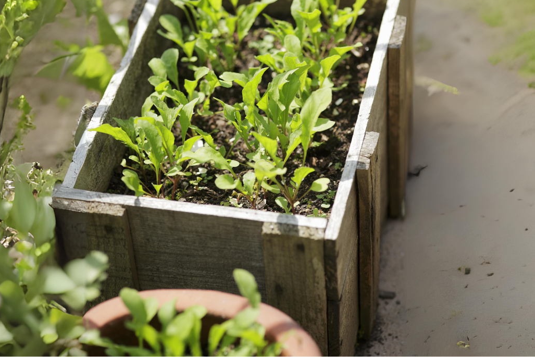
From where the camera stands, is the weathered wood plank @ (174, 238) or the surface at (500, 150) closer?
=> the weathered wood plank @ (174, 238)
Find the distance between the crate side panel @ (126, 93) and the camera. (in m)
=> 1.42 metres
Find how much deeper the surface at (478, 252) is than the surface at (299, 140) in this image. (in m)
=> 0.22 metres
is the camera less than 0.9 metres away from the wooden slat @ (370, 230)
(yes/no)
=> no
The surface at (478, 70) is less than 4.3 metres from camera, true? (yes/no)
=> yes
